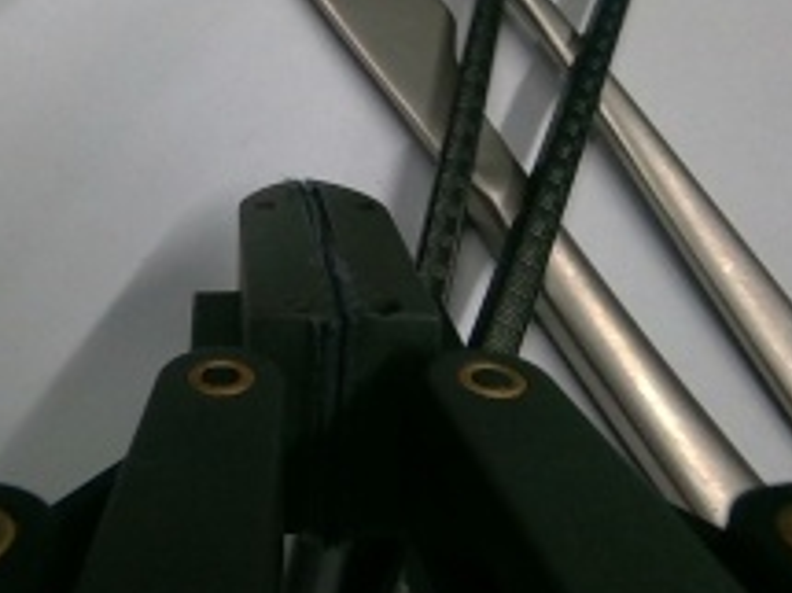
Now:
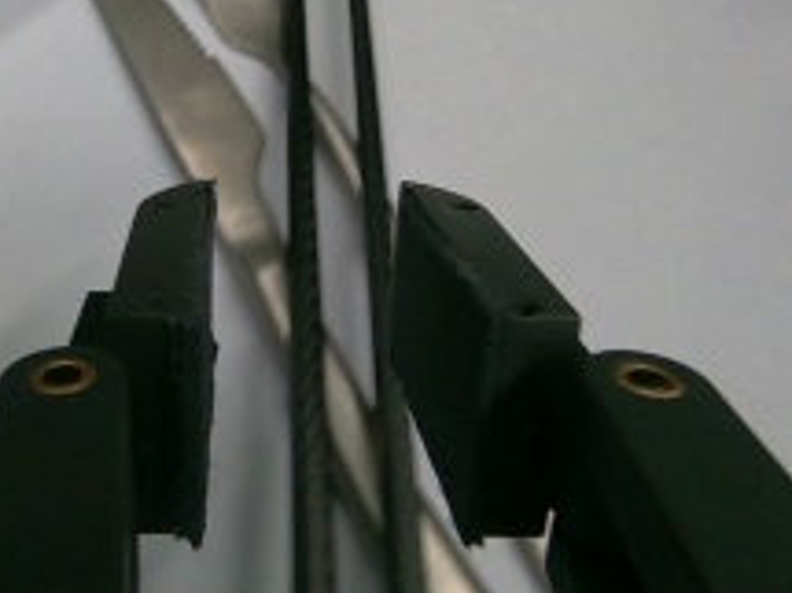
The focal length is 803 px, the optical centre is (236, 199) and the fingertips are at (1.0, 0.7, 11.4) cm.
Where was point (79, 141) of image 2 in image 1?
[225, 40]
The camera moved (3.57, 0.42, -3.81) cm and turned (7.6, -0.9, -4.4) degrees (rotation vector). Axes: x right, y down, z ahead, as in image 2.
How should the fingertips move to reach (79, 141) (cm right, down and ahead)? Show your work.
Match in image 1: (225, 40)
Lens distortion: small
With the camera's turn undone = (225, 40) rotated by (-7.6, 0.9, 4.4) degrees = (246, 148)
Parallax in x = 246 − 79 = 167 px
Pixels from centre = 246 − 236 = 10 px
Depth = (focal length × move right − pixels from centre × move ahead) ÷ parallax = (803 × 3.57 − 10 × (-3.81)) ÷ 167 = (2866.71 − (-38.1)) ÷ 167 = 2904.81 ÷ 167 = 17.4 cm
Right of the camera = (x − centre x) × depth ÷ focal length = (79 − 236) × 17.4 ÷ 803 = -3.4 cm
Down from the camera = (y − centre y) × depth ÷ focal length = (141 − 199) × 17.4 ÷ 803 = -1.3 cm
Offset = (right, down, depth) − fingertips = (-3.4, -1.3, 17.4) − (1.0, 0.7, 11.4) = (-4.4, -2.0, 6.0) cm
Between the fingers? no
